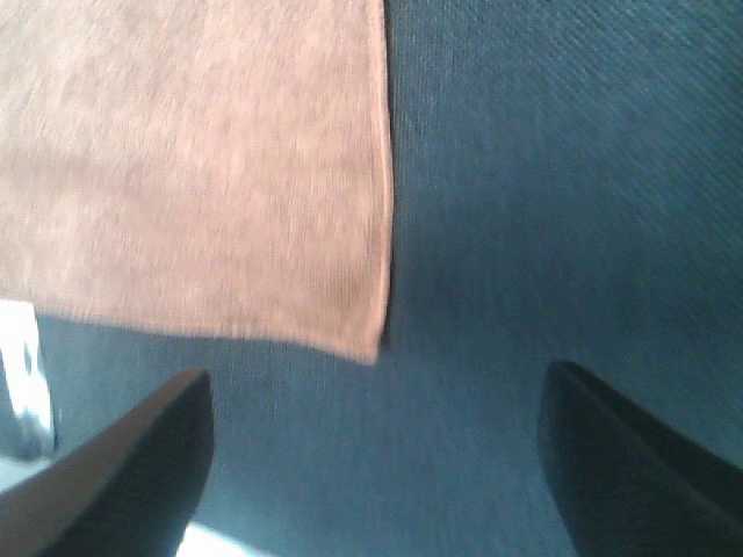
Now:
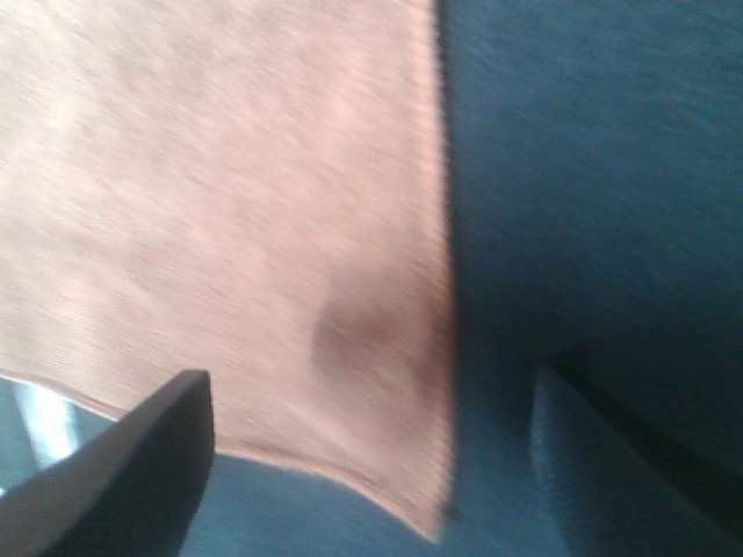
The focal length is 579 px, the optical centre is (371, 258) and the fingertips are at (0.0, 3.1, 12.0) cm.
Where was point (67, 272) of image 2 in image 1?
[62, 190]
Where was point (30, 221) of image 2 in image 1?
[27, 148]
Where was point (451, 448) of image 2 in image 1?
[387, 292]
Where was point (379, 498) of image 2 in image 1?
[330, 343]
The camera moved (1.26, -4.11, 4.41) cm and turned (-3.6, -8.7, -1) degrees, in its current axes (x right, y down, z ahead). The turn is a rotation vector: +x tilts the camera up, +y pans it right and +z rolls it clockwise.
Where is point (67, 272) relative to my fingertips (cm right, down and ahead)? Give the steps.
Match in image 1: (62, 190)
Lens distortion: small
Without the rotation = (62, 190) rotated by (3.6, 8.7, 1) degrees = (166, 154)
Parallax in y = 154 - 272 = -118 px
Pixels from centre = 154 - 258 = -104 px
Depth = (focal length * move down - pixels from centre * move ahead) / parallax = (579 * (-4.11) - (-104) * 4.41) / (-118) = (-2379.69 - (-458.64)) / (-118) = -1921.05 / (-118) = 16.3 cm
Right of the camera = (x - centre x) * depth / focal length = (67 - 371) * 16.3 / 579 = -8.6 cm
Down from the camera = (y - centre y) * depth / focal length = (272 - 258) * 16.3 / 579 = 0.4 cm
From the fingertips = (right, down, depth) - fingertips = (-8.6, 0.4, 16.3) - (0.0, 3.1, 12.0) = (-8.6, -2.7, 4.3) cm
If I closed now, would that point be between the fingertips? no
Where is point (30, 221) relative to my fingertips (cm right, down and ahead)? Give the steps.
Match in image 1: (27, 148)
Lens distortion: small
Without the rotation = (27, 148) rotated by (3.6, 8.7, 1) degrees = (135, 114)
Parallax in y = 114 - 221 = -107 px
Pixels from centre = 114 - 258 = -144 px
Depth = (focal length * move down - pixels from centre * move ahead) / parallax = (579 * (-4.11) - (-144) * 4.41) / (-107) = (-2379.69 - (-635.04)) / (-107) = -1744.65 / (-107) = 16.3 cm
Right of the camera = (x - centre x) * depth / focal length = (30 - 371) * 16.3 / 579 = -9.6 cm
Down from the camera = (y - centre y) * depth / focal length = (221 - 258) * 16.3 / 579 = -1.0 cm
From the fingertips = (right, down, depth) - fingertips = (-9.6, -1.0, 16.3) - (0.0, 3.1, 12.0) = (-9.6, -4.1, 4.3) cm
If I closed now, would that point be between the fingertips? no
